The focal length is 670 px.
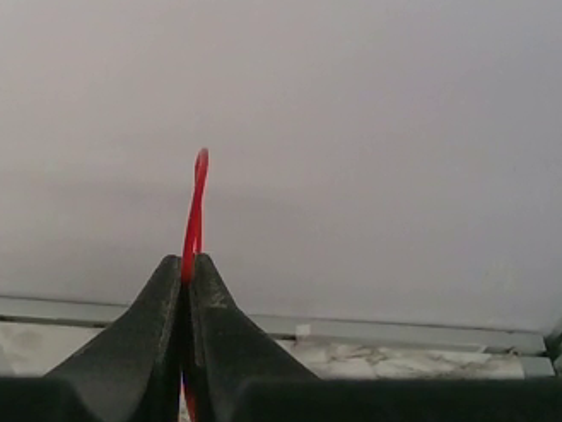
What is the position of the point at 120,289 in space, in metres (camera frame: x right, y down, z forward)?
(-0.172, 0.084, 0.709)

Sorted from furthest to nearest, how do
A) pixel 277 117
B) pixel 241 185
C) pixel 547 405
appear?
pixel 241 185, pixel 277 117, pixel 547 405

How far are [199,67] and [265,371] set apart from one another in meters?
0.44

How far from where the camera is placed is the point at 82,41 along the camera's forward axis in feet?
1.58

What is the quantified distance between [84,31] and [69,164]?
0.14 m

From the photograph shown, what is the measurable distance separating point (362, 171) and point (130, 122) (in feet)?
0.67

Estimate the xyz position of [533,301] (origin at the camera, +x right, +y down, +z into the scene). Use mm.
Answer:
(265, 95, 748)

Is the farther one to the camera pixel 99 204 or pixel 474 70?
pixel 99 204

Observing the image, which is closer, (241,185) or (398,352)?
(241,185)

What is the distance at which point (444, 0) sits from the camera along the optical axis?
0.47 meters

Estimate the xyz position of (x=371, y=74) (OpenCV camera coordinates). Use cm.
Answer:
(6.7, -10.4, 51.6)

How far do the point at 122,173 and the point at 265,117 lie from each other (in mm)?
140

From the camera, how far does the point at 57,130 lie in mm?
543

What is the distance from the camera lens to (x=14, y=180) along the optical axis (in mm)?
584

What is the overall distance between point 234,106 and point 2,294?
1.191 feet

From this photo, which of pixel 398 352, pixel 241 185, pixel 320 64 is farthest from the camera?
pixel 398 352

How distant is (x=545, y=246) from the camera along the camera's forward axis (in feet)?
2.23

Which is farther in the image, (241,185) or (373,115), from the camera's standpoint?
(241,185)

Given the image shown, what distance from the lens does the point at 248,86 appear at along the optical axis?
51.9cm

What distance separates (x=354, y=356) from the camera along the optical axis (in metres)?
0.71

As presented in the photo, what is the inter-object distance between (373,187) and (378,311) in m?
0.20

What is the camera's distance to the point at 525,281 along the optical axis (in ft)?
2.36

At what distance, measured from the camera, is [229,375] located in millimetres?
83
